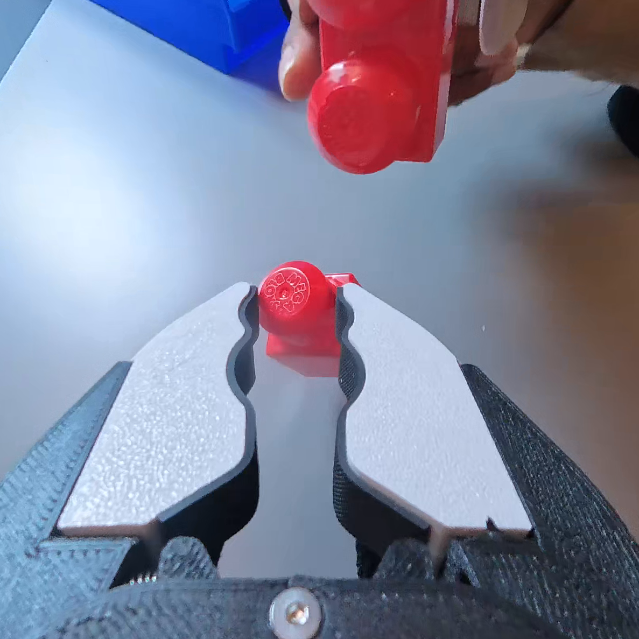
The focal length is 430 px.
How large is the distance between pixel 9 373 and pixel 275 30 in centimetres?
27.8

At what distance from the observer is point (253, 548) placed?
0.179 m

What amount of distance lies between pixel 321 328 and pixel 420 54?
3.10 inches

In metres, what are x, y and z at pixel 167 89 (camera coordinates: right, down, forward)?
(-0.107, -0.161, 0.298)

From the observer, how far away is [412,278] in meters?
0.241

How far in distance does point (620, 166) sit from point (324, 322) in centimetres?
25.7

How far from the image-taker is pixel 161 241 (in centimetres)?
24.3

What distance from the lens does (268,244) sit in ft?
0.805

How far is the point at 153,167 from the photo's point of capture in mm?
266

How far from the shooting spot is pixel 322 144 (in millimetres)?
107

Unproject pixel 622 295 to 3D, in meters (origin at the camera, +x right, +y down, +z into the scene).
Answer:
(0.162, -0.013, 0.242)

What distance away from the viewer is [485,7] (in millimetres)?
114

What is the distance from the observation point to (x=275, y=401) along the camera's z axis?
0.678 feet

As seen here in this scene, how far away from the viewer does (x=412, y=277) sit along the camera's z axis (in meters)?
0.241

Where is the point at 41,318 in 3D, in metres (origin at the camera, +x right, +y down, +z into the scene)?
(-0.145, -0.001, 0.218)
